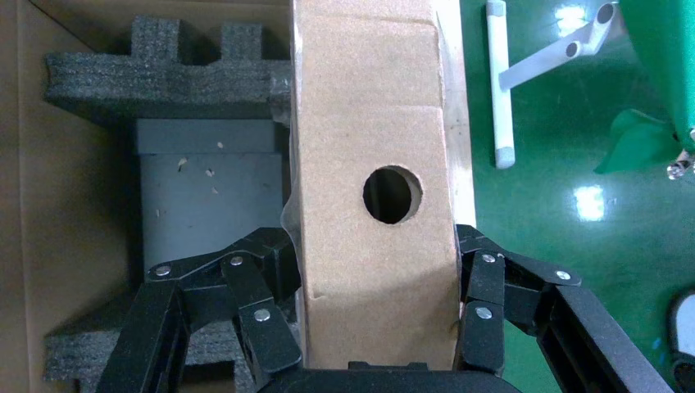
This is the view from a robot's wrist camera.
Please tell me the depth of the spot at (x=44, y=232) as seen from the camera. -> About 32.0 cm
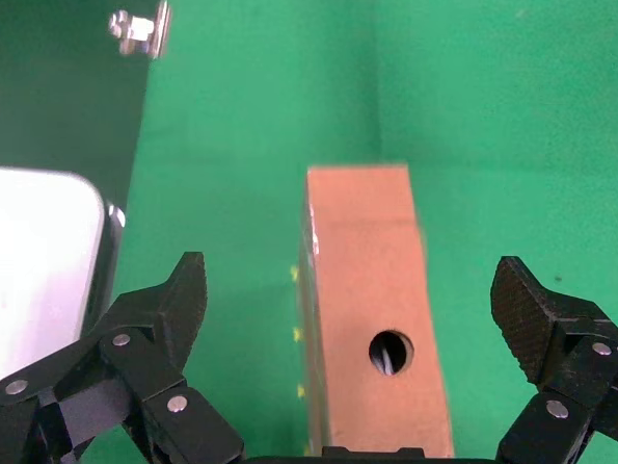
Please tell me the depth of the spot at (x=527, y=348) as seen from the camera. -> About 12.6 cm
